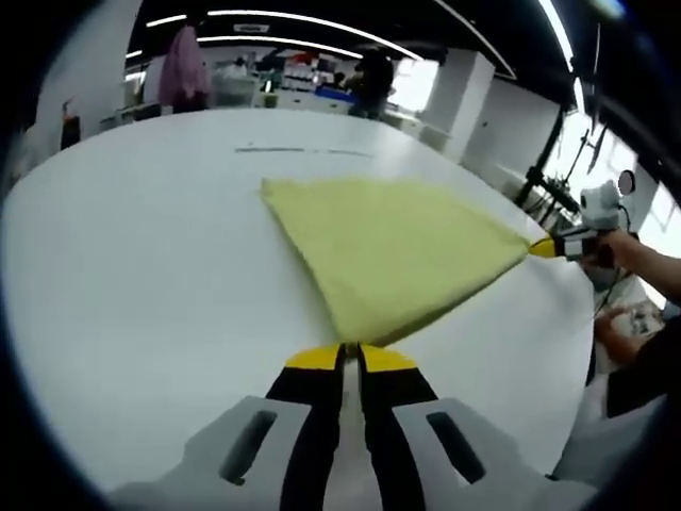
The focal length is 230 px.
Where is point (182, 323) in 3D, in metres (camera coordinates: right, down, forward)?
(-0.106, 0.046, 0.108)

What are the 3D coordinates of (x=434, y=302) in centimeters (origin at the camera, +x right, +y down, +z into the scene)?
(6.7, 4.2, 16.7)

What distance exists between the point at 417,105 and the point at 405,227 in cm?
529.1

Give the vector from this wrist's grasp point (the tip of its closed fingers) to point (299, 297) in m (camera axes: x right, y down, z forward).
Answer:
(-0.032, -0.018, 0.025)

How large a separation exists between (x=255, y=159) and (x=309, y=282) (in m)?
0.26

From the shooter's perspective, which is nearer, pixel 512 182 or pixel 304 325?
pixel 304 325

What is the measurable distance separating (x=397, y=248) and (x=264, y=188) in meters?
0.17

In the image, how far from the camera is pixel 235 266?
155 millimetres

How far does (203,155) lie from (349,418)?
40.6cm

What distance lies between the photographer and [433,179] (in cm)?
44.7

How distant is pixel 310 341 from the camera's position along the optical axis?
12.7 cm

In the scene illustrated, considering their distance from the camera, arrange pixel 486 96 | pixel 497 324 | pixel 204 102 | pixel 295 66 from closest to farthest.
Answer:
pixel 497 324 < pixel 204 102 < pixel 486 96 < pixel 295 66

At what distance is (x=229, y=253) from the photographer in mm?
163

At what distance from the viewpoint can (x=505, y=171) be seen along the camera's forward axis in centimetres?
169.9

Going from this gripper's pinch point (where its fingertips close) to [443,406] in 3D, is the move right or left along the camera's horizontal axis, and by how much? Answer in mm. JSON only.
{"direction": "right", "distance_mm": 33}

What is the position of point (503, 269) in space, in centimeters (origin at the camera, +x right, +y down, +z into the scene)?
(19.4, 2.5, 23.6)

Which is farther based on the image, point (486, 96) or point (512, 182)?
point (486, 96)

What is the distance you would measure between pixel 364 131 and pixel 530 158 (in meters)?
4.38

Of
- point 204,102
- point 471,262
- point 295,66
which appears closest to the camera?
point 471,262

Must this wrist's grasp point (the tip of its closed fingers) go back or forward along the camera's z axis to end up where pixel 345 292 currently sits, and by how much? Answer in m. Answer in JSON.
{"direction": "forward", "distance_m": 0.029}

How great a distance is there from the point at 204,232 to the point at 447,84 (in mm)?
4713

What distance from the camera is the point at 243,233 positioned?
18.4 cm

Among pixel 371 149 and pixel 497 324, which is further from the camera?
pixel 371 149

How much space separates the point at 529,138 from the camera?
9.569 ft

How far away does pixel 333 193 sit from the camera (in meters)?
0.27

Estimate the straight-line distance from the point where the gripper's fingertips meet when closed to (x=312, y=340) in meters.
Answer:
0.02

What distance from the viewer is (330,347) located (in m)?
0.10
